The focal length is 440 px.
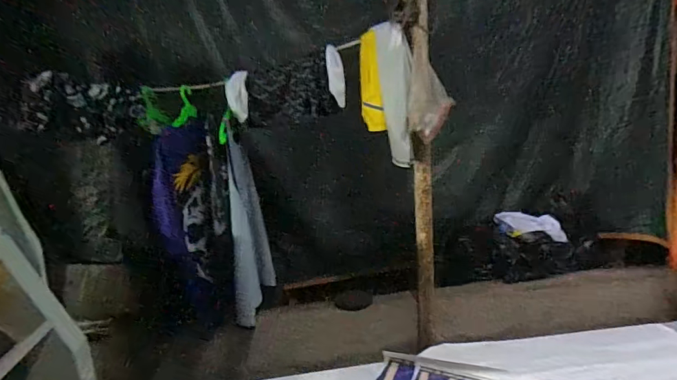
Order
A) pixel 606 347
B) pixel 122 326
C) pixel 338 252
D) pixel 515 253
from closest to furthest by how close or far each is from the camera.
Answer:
pixel 606 347 → pixel 122 326 → pixel 338 252 → pixel 515 253

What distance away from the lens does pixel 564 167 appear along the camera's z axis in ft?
6.72

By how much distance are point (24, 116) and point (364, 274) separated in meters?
1.22

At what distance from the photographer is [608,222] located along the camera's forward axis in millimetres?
1996

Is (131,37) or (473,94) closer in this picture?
(131,37)

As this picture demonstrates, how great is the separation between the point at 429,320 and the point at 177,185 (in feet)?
3.47

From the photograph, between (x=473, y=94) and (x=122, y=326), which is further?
(x=473, y=94)

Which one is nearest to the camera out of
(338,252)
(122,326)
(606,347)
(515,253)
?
(606,347)

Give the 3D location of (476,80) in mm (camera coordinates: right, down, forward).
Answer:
(646, -513, 2045)

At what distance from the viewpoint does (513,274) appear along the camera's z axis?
187.8cm

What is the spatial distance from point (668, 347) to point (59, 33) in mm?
1956

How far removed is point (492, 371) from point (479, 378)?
6.4 centimetres

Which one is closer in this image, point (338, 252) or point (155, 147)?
point (155, 147)

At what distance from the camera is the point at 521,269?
1885 mm

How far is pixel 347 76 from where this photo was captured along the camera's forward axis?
1469 millimetres

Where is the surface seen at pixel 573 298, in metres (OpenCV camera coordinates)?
(1.040, 0.481, 1.938)

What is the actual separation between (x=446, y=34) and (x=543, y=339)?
135.2 cm

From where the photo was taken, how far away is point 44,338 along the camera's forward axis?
1080 mm

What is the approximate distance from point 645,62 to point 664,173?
1.592ft

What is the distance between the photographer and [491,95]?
2.06m

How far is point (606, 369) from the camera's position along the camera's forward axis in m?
1.13

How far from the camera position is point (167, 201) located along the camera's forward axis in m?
1.39

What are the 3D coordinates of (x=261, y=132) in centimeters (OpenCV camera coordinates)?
(-26.8, -19.8, 151.2)
